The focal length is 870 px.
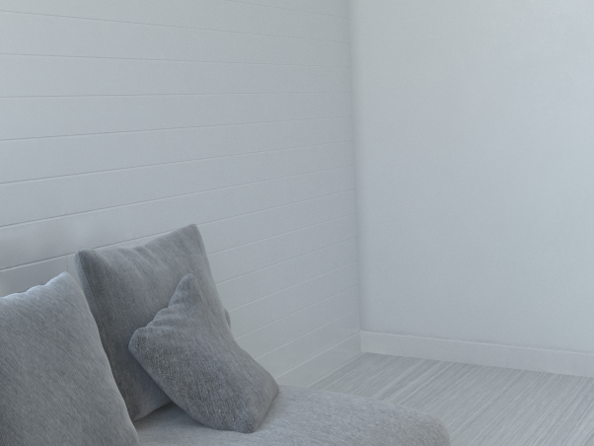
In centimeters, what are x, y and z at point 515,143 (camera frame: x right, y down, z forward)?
(121, -44, 480)

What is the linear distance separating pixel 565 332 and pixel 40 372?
128 inches

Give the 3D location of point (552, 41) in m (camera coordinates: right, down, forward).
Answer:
(1.37, -0.97, 4.62)

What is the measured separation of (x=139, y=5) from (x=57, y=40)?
1.64 ft

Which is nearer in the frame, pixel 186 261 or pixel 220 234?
pixel 186 261

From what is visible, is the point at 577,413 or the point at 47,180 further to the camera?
the point at 577,413

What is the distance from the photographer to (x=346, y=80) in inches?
206

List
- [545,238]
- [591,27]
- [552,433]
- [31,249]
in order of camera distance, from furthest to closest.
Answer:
[545,238]
[591,27]
[552,433]
[31,249]

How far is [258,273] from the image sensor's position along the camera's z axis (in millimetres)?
4461

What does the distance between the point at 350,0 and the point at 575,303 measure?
2.19 m

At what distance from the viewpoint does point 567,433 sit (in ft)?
13.1

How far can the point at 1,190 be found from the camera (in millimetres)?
3059

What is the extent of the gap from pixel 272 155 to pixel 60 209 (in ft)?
4.89

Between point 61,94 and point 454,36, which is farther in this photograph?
point 454,36

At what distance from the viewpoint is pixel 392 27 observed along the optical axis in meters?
5.08

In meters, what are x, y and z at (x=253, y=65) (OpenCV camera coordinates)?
(-0.22, -0.79, 4.36)

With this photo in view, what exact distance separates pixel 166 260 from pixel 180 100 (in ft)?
3.25

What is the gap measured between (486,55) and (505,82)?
0.19 metres

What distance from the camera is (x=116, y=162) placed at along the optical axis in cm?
355

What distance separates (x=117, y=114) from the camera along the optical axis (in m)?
3.54

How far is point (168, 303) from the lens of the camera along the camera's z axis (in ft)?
9.96

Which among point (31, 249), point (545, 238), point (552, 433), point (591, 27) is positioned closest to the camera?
point (31, 249)

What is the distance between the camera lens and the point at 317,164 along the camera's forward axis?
195 inches
